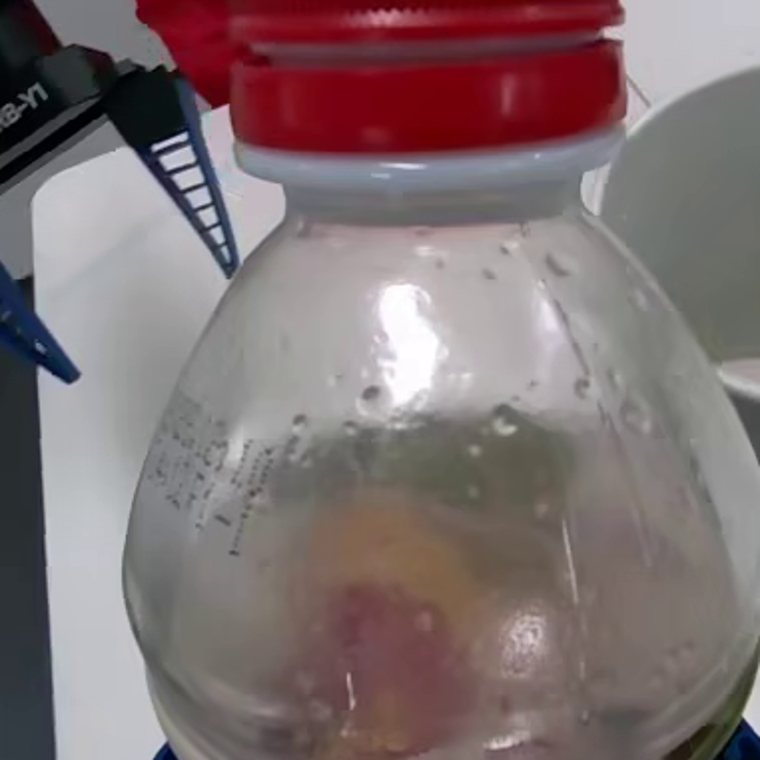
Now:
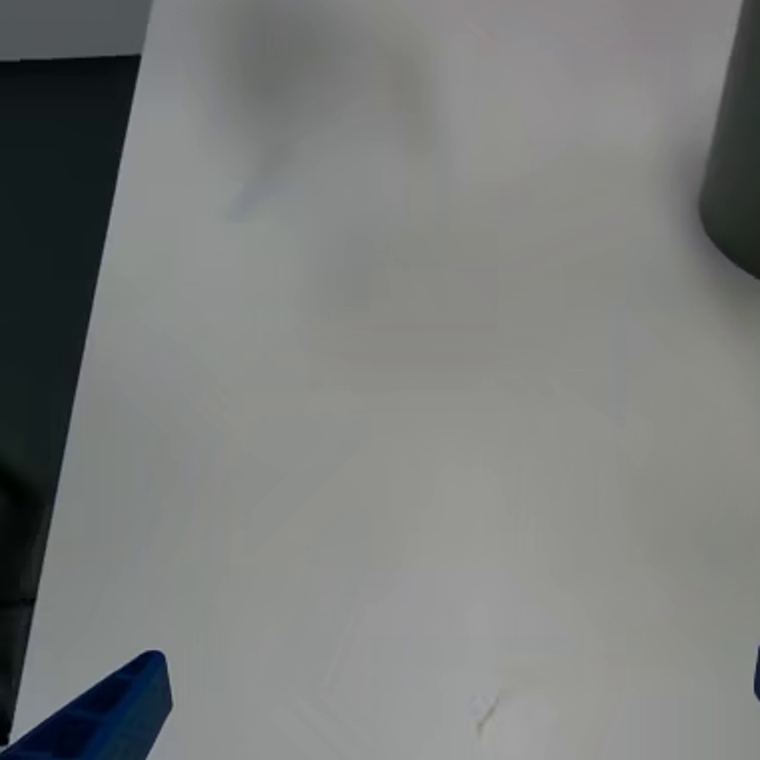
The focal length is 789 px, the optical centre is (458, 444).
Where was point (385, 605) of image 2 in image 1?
out of view
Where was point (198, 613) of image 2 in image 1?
out of view
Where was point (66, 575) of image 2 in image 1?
out of view
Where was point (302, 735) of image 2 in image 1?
out of view
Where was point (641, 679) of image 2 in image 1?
out of view
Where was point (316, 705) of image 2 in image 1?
out of view
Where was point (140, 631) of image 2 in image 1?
out of view
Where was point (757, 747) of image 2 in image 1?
out of view
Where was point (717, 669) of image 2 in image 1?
out of view
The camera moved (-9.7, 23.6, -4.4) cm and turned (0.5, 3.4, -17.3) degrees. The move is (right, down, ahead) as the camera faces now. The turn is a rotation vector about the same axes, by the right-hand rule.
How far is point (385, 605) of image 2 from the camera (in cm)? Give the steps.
In image 1: out of view, so can't triangulate
Estimated depth ~ 41.6 cm
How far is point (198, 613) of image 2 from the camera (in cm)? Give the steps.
In image 1: out of view, so can't triangulate
Estimated depth ~ 40.9 cm
